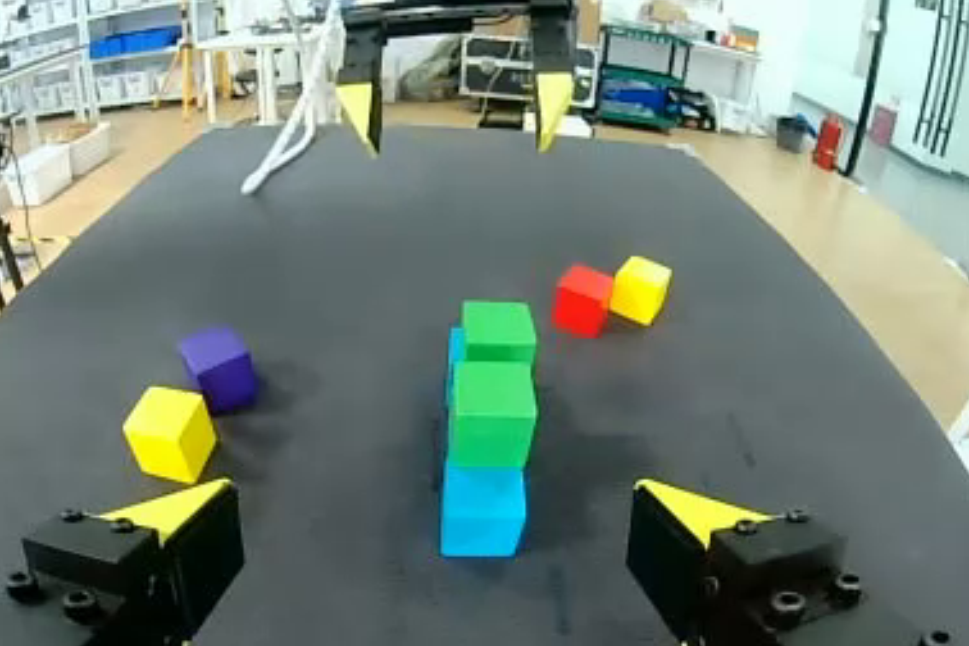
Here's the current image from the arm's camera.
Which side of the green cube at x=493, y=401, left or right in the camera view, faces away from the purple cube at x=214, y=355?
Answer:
right
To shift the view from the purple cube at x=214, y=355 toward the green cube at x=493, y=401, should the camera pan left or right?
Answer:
right
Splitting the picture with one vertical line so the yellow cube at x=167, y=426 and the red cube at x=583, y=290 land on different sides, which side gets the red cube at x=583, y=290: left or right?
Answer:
right
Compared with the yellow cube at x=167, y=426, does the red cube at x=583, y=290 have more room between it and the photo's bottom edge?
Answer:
yes
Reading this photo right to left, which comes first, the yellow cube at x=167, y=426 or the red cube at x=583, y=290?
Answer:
the red cube
